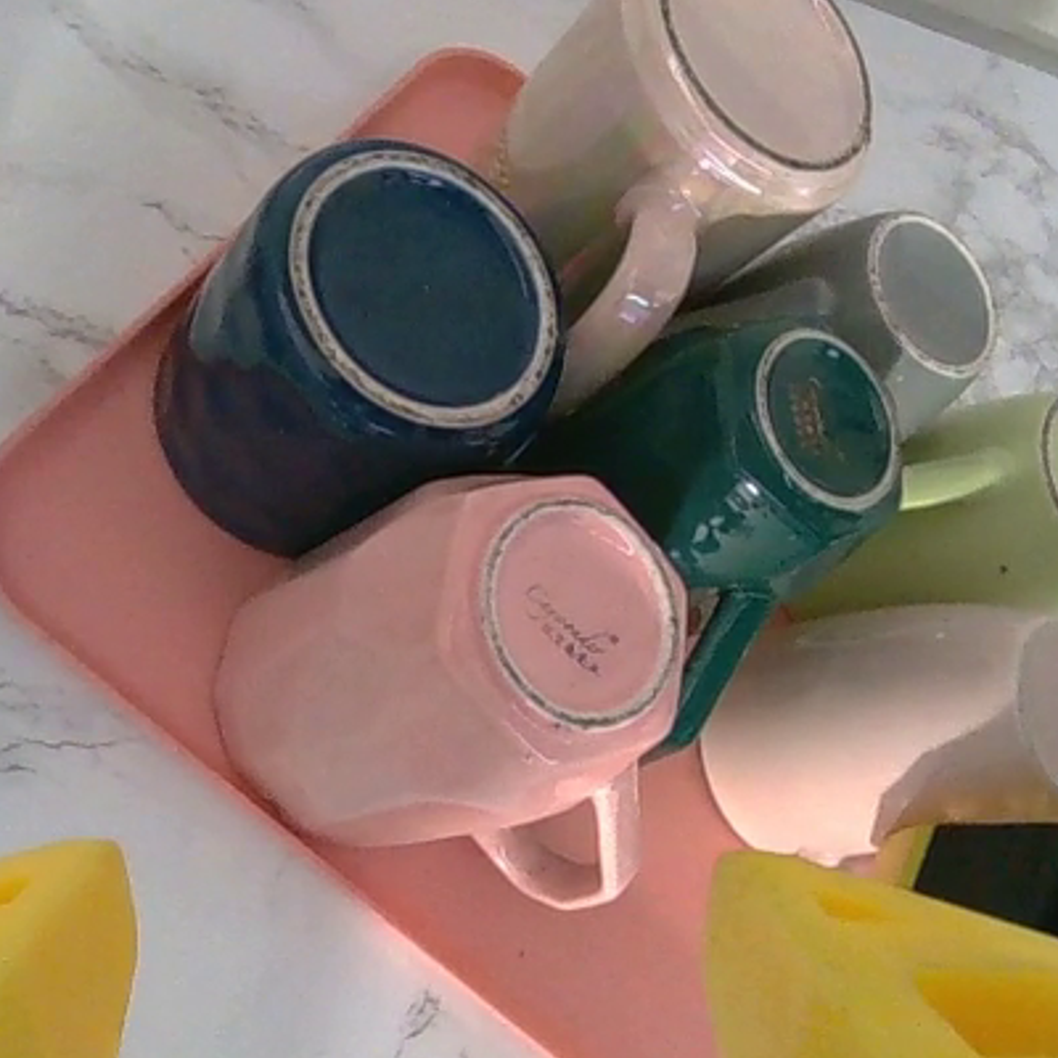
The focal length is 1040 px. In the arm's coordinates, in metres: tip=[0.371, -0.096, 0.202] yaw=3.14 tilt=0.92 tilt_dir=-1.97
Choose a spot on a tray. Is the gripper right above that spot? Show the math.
Tray: pixel (93, 543)
Spot straight below the gripper: (83, 897)
Error right in the image ≈ -0.007 m
Error up in the image ≈ 0.091 m
Image right, in the arm's axes = (cos(yaw), sin(yaw)) = (cos(3.14), sin(3.14)) = (-1.000, 0.002)
Image up, in the arm's axes = (-sin(yaw), cos(yaw)) = (-0.002, -1.000)
Move = error right · image right + error up · image up = -0.007 · (-1.000, 0.002) + 0.091 · (-0.002, -1.000) = (0.007, -0.091) m
Goal = tip + move = (0.371, -0.096) + (0.007, -0.091) = (0.378, -0.187) m
Distance to move = √(0.007² + (-0.091)²) = 0.091 m
Lined up (within 0.02 m)? 0.091 ≥ 0.02, so no
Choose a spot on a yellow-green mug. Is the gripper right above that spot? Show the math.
Yellow-green mug: pixel (1035, 495)
Spot straight below the gripper: (83, 897)
Error right in the image ≈ 0.242 m
Error up in the image ≈ 0.115 m
Image right, in the arm's axes = (cos(yaw), sin(yaw)) = (cos(3.14), sin(3.14)) = (-1.000, 0.002)
Image up, in the arm's axes = (-sin(yaw), cos(yaw)) = (-0.002, -1.000)
Move = error right · image right + error up · image up = 0.242 · (-1.000, 0.002) + 0.115 · (-0.002, -1.000) = (-0.242, -0.115) m
Goal = tip + move = (0.371, -0.096) + (-0.242, -0.115) = (0.129, -0.211) m
Distance to move = √((-0.242)² + (-0.115)²) = 0.268 m
Lined up (within 0.02 m)? 0.268 ≥ 0.02, so no
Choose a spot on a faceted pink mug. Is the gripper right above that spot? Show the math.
Faceted pink mug: pixel (458, 673)
Spot straight below the gripper: (83, 897)
Error right in the image ≈ 0.047 m
Error up in the image ≈ 0.041 m
Image right, in the arm's axes = (cos(yaw), sin(yaw)) = (cos(3.14), sin(3.14)) = (-1.000, 0.002)
Image up, in the arm's axes = (-sin(yaw), cos(yaw)) = (-0.002, -1.000)
Move = error right · image right + error up · image up = 0.047 · (-1.000, 0.002) + 0.041 · (-0.002, -1.000) = (-0.047, -0.041) m
Goal = tip + move = (0.371, -0.096) + (-0.047, -0.041) = (0.324, -0.137) m
Distance to move = √((-0.047)² + (-0.041)²) = 0.062 m
Lined up (within 0.02 m)? 0.062 ≥ 0.02, so no
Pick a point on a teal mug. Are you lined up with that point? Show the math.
Teal mug: pixel (747, 437)
Spot straight below the gripper: (83, 897)
Error right in the image ≈ 0.121 m
Error up in the image ≈ 0.104 m
Image right, in the arm's axes = (cos(yaw), sin(yaw)) = (cos(3.14), sin(3.14)) = (-1.000, 0.002)
Image up, in the arm's axes = (-sin(yaw), cos(yaw)) = (-0.002, -1.000)
Move = error right · image right + error up · image up = 0.121 · (-1.000, 0.002) + 0.104 · (-0.002, -1.000) = (-0.121, -0.104) m
Goal = tip + move = (0.371, -0.096) + (-0.121, -0.104) = (0.250, -0.200) m
Distance to move = √((-0.121)² + (-0.104)²) = 0.160 m
Lined up (within 0.02 m)? 0.160 ≥ 0.02, so no
